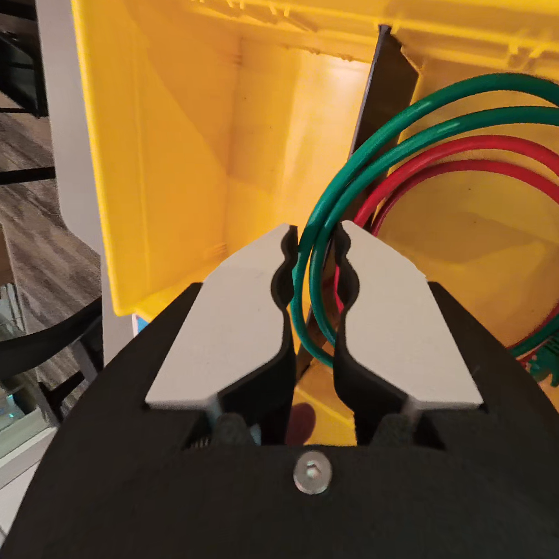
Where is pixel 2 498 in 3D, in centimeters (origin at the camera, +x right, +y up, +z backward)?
(-295.5, -233.1, -403.5)

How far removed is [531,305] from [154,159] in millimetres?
252

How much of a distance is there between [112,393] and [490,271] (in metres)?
0.20

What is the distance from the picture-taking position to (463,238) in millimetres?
183

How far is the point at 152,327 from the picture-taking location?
0.08 m

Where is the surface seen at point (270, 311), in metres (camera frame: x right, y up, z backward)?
(-0.002, -0.008, -0.085)

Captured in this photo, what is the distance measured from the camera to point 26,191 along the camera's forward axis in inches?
86.99

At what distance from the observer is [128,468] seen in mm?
59

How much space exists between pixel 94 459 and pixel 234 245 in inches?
9.53

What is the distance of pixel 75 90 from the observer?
0.34 meters

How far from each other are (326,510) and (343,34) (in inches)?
6.55

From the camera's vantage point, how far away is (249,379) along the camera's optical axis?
6.9 cm

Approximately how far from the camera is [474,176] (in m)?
0.17

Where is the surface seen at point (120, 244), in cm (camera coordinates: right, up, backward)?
(-10.4, 2.5, -22.4)

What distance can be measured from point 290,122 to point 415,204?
0.10 metres

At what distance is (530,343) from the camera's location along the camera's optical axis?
0.547 ft

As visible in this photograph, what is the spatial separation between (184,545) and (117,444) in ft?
0.08

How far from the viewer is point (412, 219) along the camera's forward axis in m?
0.20
